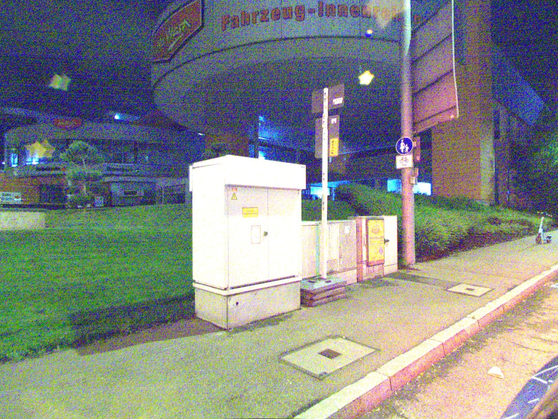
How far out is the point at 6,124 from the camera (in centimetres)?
5196

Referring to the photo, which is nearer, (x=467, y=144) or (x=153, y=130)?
(x=467, y=144)

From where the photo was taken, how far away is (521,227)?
19008 mm

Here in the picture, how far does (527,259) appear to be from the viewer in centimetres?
929

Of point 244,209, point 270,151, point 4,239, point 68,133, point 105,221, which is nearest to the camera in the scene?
point 244,209

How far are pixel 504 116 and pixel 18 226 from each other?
4162cm

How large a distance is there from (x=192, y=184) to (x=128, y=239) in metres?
3.60

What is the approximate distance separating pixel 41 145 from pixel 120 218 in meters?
52.7

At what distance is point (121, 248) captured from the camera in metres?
6.41

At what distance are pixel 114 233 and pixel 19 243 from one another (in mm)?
2000

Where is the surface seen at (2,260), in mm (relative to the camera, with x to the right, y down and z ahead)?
(-4036, 712, 4898)

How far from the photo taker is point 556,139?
2961 centimetres

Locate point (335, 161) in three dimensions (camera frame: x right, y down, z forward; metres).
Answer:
(8.10, -6.72, 50.41)

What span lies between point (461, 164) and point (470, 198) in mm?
3732

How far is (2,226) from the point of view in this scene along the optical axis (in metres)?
6.51

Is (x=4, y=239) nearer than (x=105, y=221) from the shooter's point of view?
Yes

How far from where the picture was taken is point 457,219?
11449 millimetres

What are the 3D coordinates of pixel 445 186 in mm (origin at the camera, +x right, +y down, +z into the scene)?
(12244, -1615, 26044)

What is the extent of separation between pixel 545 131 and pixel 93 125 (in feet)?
167

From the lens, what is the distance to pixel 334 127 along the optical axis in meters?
5.23

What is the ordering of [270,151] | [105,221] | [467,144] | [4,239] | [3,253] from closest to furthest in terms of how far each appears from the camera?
[3,253], [4,239], [105,221], [467,144], [270,151]

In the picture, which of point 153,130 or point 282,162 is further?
point 153,130

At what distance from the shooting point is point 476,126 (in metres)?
24.6
